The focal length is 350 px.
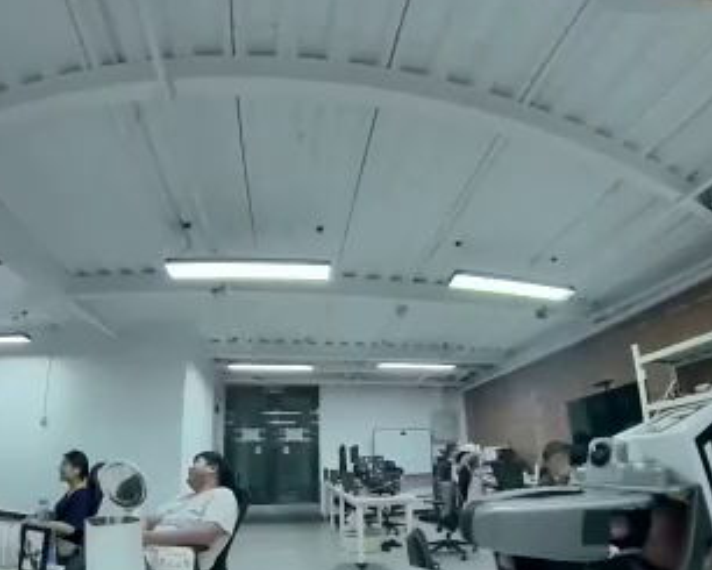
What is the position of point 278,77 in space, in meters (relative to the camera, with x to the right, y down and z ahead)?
(-0.338, -0.943, 1.554)

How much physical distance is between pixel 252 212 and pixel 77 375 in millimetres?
3333

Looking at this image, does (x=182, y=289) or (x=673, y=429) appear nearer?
(x=673, y=429)

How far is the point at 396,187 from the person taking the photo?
97.40 inches

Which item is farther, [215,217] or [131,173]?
[215,217]

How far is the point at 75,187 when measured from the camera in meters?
2.15

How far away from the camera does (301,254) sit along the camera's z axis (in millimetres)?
3173

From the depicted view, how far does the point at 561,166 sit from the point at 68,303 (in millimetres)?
4454

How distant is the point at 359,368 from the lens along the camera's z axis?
16.015 ft

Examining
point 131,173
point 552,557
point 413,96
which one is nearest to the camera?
point 552,557

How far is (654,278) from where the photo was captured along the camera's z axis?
10.528ft

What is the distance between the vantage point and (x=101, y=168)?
6.802ft

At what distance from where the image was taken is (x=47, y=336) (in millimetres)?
3850

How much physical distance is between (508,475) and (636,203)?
3165 millimetres

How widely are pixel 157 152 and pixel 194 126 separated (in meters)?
0.32

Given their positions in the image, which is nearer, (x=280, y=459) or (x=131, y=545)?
(x=131, y=545)

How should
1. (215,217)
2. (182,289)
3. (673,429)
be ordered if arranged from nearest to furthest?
(673,429)
(215,217)
(182,289)

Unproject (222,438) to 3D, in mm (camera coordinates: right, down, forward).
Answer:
(-1905, 2055, 4372)

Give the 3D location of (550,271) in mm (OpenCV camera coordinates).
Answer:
(1951, -223, 3381)

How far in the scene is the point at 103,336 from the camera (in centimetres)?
399.1

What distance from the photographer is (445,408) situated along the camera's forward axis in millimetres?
4805

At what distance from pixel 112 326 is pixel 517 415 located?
5.72m

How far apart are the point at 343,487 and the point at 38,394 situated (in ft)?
13.59
